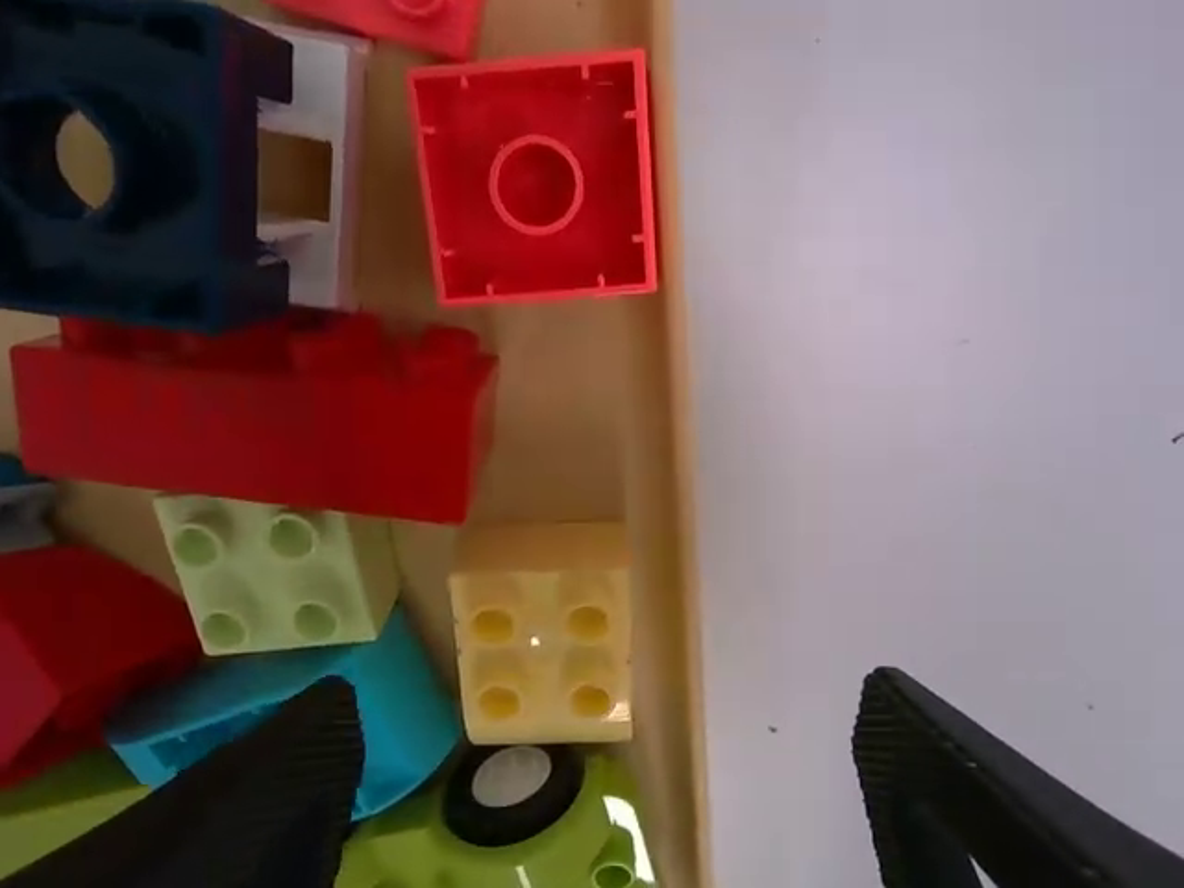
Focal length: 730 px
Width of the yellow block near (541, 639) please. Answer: Looks like 0.03 m.
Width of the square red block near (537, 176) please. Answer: Looks like 0.03 m.
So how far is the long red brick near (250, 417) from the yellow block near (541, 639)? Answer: About 0.06 m apart.
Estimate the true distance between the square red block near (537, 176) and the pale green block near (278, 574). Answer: Best guess: 0.08 m.
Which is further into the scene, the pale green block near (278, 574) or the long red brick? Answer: The pale green block is further.
